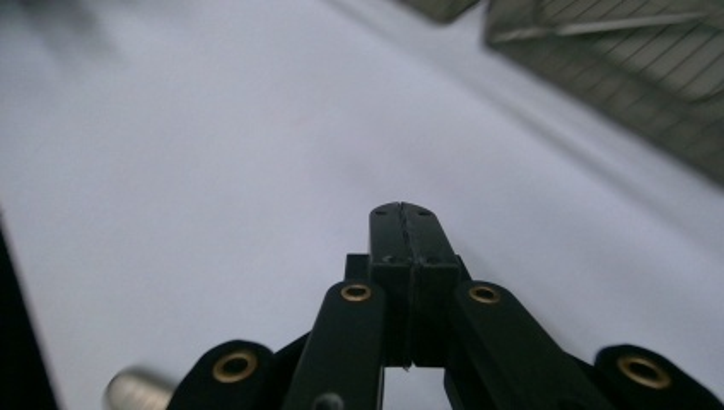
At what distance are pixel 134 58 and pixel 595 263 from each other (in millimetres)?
305

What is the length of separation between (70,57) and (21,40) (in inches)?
2.37

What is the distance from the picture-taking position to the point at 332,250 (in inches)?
6.63

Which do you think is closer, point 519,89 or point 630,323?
point 630,323

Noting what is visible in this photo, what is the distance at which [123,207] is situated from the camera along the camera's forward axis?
0.198 metres

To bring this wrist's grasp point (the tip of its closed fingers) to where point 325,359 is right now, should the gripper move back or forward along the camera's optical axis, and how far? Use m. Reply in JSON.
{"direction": "back", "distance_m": 0.060}

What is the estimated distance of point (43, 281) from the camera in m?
0.184

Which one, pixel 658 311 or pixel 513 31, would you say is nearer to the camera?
pixel 658 311

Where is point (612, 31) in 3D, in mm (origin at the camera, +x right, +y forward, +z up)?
(144, 212, 99)

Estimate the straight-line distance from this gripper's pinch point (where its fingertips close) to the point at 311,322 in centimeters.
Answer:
6.7

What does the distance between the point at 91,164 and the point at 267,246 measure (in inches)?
5.11

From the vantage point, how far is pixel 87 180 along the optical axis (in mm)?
212

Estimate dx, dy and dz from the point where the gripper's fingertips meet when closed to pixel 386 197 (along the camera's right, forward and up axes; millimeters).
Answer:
(3, 65, 10)

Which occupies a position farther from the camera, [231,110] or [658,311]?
[231,110]

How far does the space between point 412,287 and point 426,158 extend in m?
0.120

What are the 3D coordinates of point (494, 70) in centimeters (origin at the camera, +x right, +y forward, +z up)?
(7.4, 20.7, 7.5)

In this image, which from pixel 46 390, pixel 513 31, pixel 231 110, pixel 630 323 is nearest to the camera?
pixel 630 323

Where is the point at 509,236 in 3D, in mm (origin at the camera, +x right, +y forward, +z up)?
(63, 159, -14)

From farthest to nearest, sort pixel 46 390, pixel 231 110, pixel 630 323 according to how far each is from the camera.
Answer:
pixel 231 110 > pixel 46 390 > pixel 630 323

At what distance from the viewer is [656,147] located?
170 mm

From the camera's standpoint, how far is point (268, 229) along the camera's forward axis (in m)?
0.179

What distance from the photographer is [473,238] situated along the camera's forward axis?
16.1 centimetres

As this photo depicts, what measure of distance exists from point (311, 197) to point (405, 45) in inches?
4.51

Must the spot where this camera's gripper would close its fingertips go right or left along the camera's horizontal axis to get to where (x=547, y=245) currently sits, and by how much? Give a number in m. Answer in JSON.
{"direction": "right", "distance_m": 0.069}

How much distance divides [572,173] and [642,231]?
3.7cm

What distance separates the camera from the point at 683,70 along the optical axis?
0.626 ft

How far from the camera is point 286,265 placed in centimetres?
16.9
